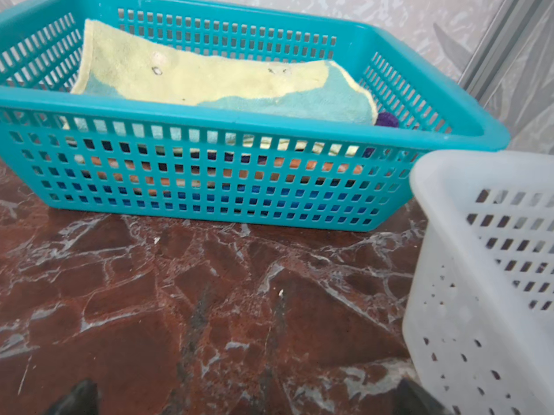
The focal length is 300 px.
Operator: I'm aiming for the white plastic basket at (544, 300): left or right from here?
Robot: right
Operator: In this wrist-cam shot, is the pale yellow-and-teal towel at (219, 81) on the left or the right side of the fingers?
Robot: left
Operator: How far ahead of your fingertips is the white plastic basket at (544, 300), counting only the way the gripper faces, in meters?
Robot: 0.089 m
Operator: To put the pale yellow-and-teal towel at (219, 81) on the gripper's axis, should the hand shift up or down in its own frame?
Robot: up
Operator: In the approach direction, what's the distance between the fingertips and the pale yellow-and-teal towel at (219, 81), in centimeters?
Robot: 25.0 cm
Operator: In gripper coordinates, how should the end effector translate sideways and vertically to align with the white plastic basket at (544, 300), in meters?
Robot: right 0.200 m, down 0.042 m
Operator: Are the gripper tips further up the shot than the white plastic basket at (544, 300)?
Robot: no
